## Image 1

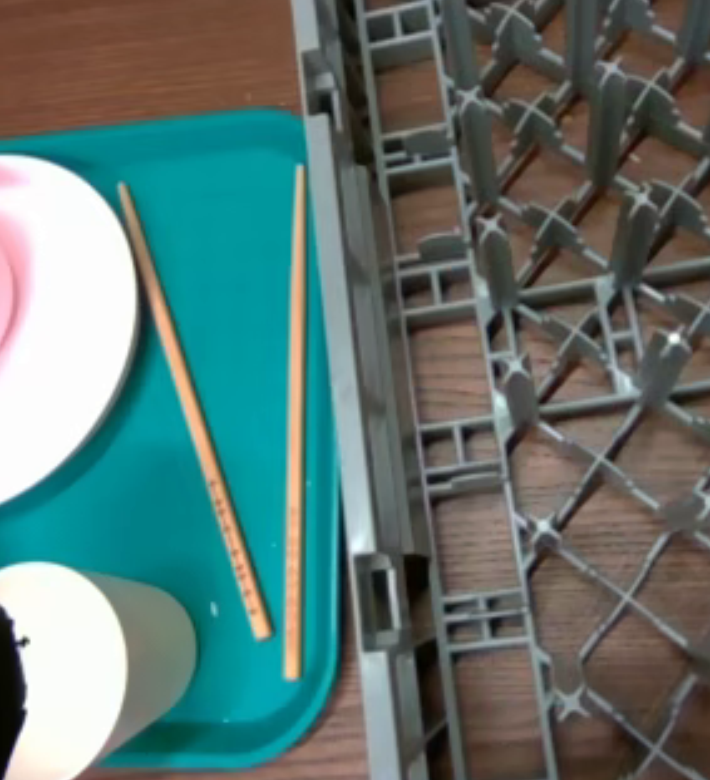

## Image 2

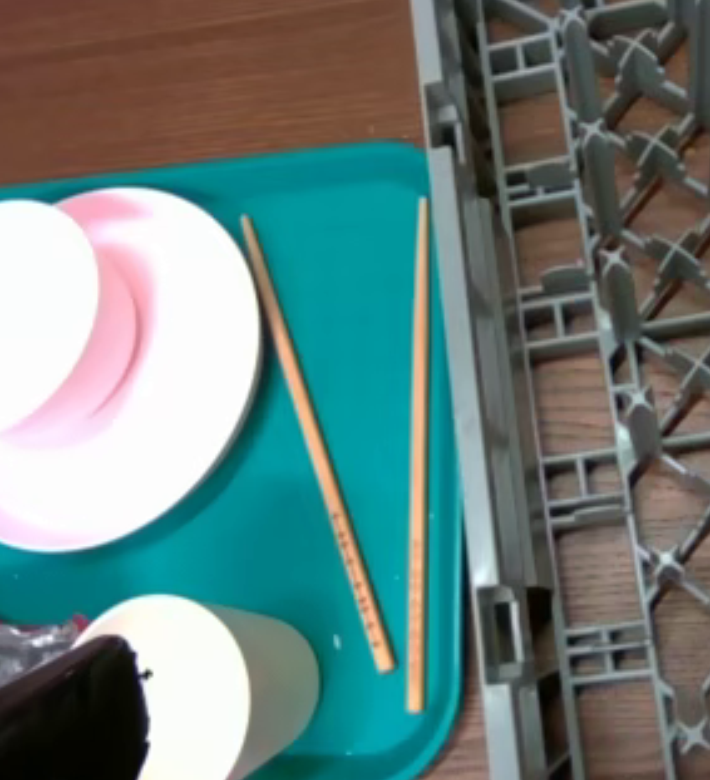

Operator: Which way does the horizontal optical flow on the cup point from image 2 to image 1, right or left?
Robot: left
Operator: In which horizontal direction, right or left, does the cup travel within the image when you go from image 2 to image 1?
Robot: left
